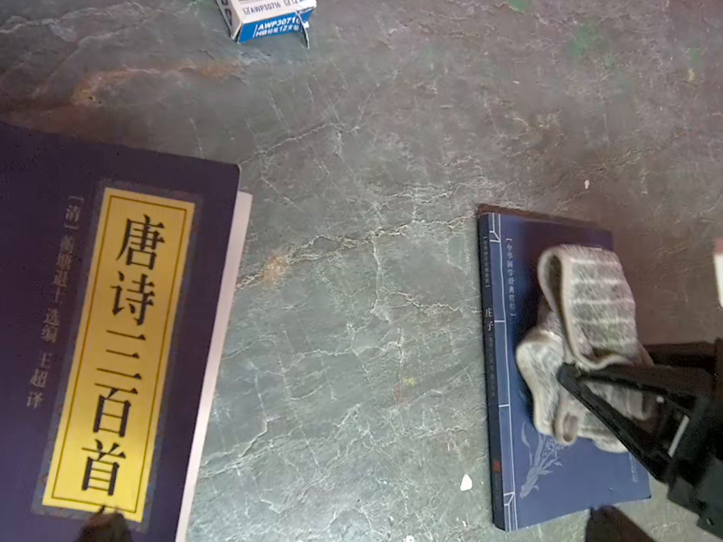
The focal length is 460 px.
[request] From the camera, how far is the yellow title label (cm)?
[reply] 14.0 cm.
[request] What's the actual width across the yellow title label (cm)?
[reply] 3.0 cm.
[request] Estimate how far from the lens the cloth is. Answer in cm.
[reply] 28.9 cm.
